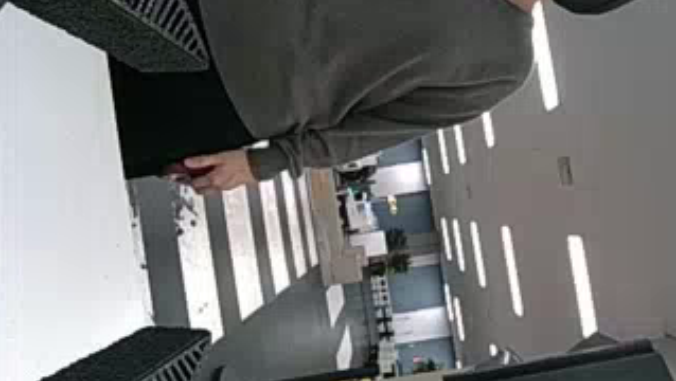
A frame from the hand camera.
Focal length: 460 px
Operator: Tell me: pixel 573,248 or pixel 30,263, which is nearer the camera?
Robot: Pixel 30,263.
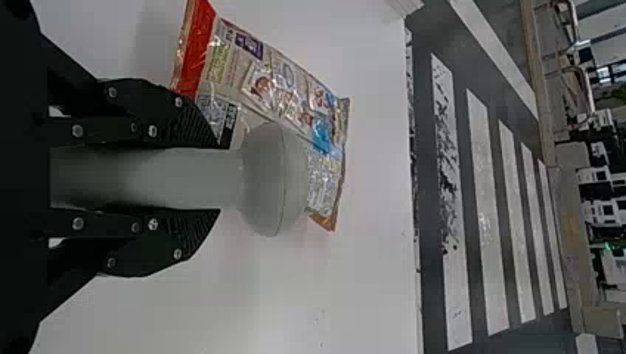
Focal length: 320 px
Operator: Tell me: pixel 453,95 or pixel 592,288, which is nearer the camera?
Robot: Pixel 453,95.
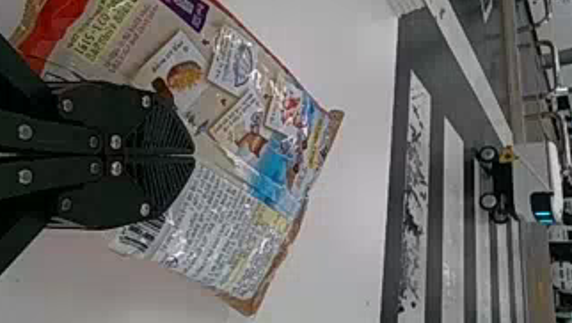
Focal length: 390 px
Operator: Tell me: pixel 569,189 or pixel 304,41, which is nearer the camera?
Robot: Pixel 304,41.
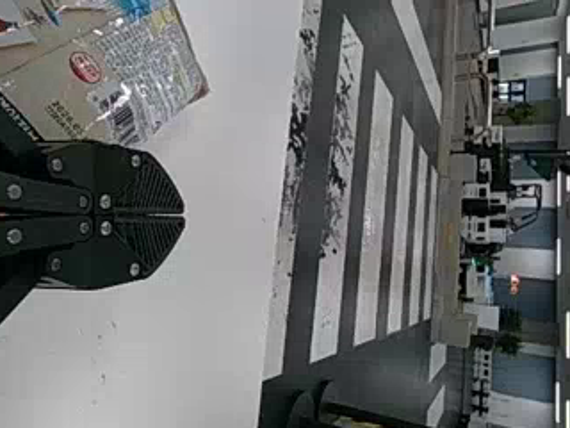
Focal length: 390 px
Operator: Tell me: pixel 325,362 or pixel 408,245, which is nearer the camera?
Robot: Pixel 325,362.
